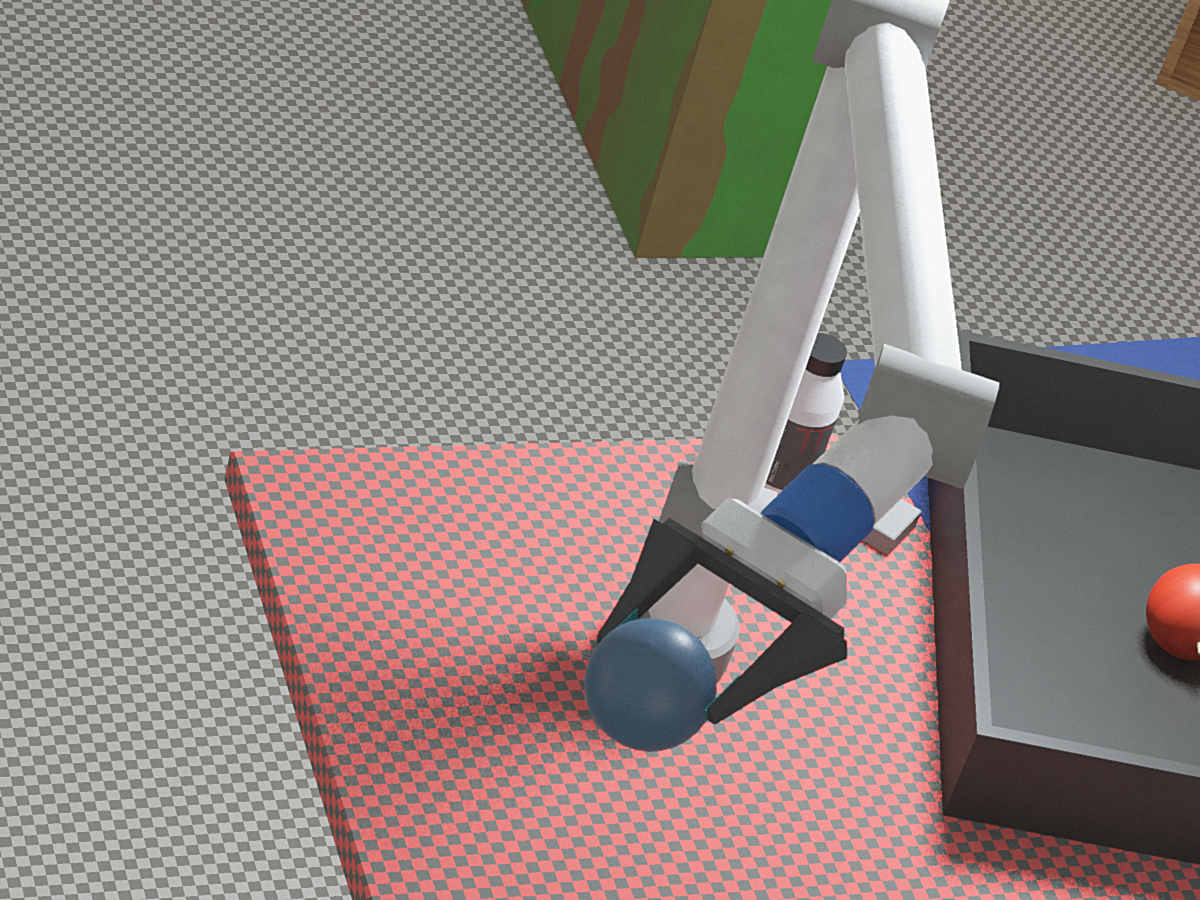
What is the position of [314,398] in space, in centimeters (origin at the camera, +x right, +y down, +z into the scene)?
(-28.5, -5.1, 361.0)

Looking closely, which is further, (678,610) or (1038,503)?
(1038,503)

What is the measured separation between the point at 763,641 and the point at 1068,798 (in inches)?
9.06

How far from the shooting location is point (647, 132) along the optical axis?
3853 millimetres

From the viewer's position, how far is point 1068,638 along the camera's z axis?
2.423 m

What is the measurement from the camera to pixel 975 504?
2.392 m

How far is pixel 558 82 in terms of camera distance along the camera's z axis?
410.4 cm

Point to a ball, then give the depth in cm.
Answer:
(650, 684), 177.8 cm

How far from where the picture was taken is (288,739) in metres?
3.254

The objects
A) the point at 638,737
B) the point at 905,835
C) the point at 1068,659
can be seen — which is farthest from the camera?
the point at 1068,659

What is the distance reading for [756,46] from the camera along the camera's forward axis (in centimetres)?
373.8

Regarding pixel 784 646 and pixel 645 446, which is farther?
pixel 645 446

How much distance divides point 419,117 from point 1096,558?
166.6 centimetres

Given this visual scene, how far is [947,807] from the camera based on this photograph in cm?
227.0

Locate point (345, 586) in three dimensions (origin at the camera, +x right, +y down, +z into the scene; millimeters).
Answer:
(-162, 87, 2307)

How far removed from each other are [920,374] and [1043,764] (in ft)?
1.424

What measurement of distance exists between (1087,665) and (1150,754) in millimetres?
83

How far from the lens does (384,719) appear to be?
7.305ft
